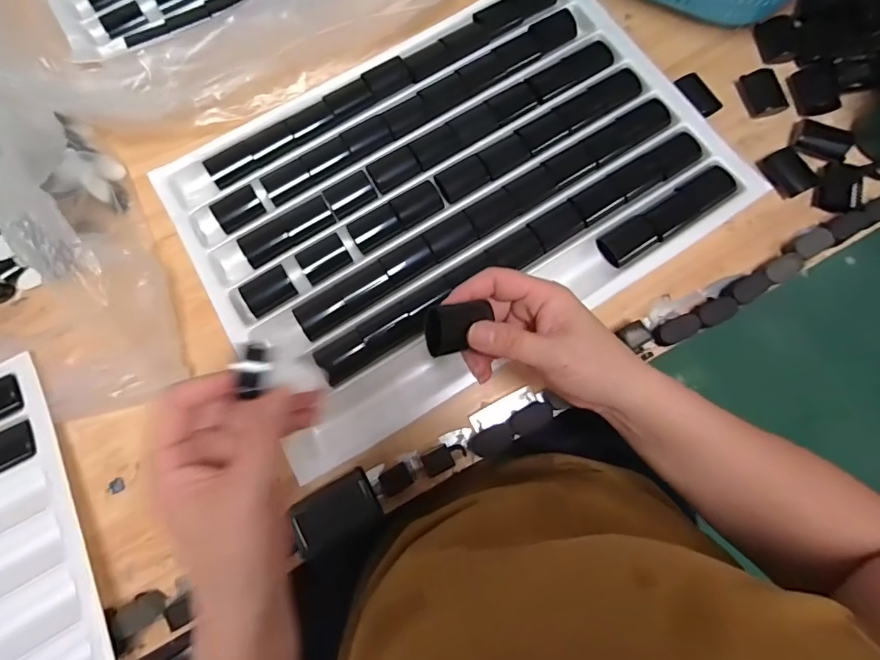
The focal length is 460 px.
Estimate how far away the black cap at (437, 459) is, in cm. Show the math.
Edge pixels: (422, 469), (452, 454)
True span ≈ 2.9 cm
Span in pixels = √((452 − 422)² + (469 − 454)²) = 34 px
Distance from the camera = focal length × true span / span in pixels = 460 × 2.9 / 34 = 39.2 cm
